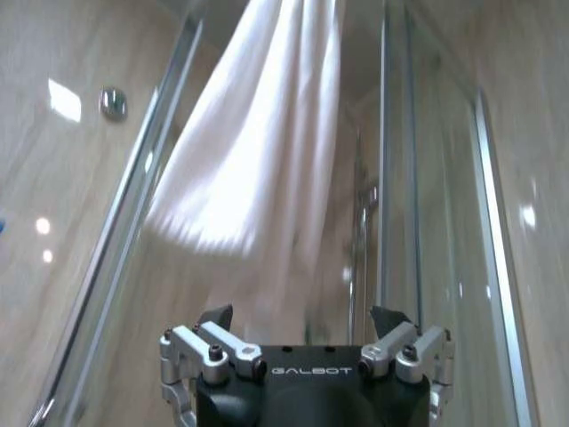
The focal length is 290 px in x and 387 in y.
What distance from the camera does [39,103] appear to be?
900mm

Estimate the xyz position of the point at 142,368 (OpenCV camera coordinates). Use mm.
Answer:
(-449, 351, 892)

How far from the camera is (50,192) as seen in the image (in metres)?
0.875

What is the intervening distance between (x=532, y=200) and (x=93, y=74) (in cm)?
138.1

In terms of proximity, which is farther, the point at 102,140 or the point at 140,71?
the point at 140,71

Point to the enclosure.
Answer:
[444,205]

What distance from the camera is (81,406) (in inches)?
20.11

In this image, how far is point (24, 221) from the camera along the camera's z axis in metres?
0.829

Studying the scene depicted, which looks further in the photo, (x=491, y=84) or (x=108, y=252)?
(x=491, y=84)

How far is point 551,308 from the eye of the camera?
67.6cm

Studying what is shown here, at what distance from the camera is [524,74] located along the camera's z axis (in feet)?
2.895

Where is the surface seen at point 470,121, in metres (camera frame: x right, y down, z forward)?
(0.593, -0.233, 0.936)

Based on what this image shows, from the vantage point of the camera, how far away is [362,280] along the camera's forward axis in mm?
1035

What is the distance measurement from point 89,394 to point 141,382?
15.67 inches

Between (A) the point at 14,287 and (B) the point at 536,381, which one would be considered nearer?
(B) the point at 536,381

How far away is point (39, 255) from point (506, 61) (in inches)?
59.34

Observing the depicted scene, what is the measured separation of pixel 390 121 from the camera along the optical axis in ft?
2.163

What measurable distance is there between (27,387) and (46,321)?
0.125 meters
